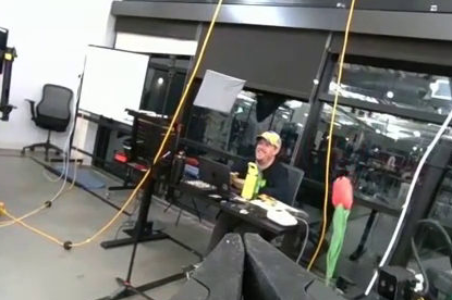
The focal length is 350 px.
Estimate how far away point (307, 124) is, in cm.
342.9
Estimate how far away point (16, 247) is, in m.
2.505
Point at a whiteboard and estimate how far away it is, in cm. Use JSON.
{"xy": [114, 66], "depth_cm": 432.0}
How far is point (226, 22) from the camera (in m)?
3.785
